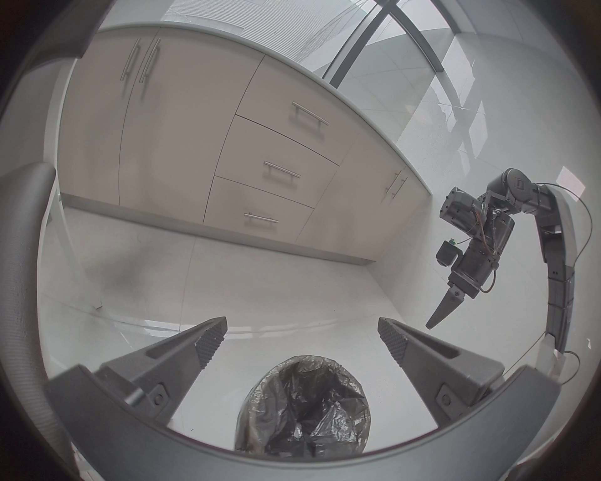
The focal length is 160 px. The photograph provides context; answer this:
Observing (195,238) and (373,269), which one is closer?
(195,238)

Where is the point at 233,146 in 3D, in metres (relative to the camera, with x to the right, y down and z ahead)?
(-0.226, -0.320, 0.477)

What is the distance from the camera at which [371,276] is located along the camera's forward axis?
125.8cm

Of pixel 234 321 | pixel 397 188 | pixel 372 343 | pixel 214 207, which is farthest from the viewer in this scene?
pixel 397 188

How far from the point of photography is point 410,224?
1.06 metres

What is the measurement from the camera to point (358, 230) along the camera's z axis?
946 millimetres

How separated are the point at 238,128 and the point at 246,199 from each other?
0.27 m

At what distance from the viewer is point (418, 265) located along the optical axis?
0.96m

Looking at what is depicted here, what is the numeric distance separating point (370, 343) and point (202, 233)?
98.3cm

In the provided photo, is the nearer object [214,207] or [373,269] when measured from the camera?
[214,207]

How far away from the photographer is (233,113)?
0.41 meters

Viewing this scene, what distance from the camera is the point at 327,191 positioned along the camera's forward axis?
0.71 meters

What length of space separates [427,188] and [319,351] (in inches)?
45.18

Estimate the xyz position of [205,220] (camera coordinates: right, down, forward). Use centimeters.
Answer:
(-39.8, -8.4, 61.3)

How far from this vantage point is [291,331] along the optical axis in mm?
567

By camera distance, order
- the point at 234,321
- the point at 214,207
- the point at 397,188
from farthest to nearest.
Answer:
the point at 397,188
the point at 214,207
the point at 234,321

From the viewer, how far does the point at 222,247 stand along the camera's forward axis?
0.73m

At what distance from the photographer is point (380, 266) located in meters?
1.23

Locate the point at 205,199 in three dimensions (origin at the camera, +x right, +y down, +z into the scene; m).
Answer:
(-0.365, -0.162, 0.558)

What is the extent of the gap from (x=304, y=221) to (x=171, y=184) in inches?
23.20

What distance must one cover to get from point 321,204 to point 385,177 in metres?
0.39

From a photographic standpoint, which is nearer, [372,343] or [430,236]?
[372,343]

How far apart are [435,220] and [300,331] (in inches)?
42.98
